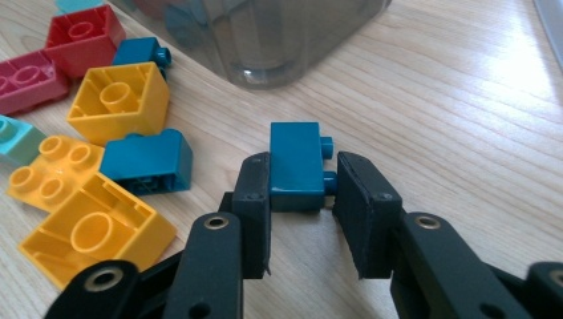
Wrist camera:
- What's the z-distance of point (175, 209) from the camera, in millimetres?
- About 116 millimetres
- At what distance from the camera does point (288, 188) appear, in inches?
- About 3.4 inches
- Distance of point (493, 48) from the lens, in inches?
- About 5.9 inches
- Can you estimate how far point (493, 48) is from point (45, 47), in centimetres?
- About 23.0 centimetres
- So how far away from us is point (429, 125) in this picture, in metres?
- About 0.128 metres
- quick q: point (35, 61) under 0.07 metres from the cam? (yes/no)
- No
